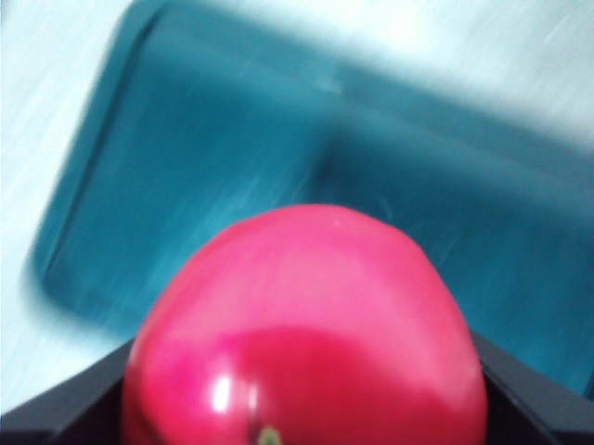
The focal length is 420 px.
Looking through the camera, the surface at (221, 198) is about 19.1 centimeters away.
Seen from the camera, the surface at (429, 167) lies at a depth of 18.3 centimeters.
A string stretched from the surface at (210, 263) to the surface at (354, 308) would measure 2.9 centimeters.
As the crow flies, the surface at (429, 167) to the surface at (468, 286) is 5.4 centimeters.
The surface at (468, 286) has a depth from the camera of 18.1 centimeters.
The surface at (231, 328) appears at a camera distance of 6.8 centimeters.
Measured from the camera, the surface at (210, 263) is 8.0 centimeters away.
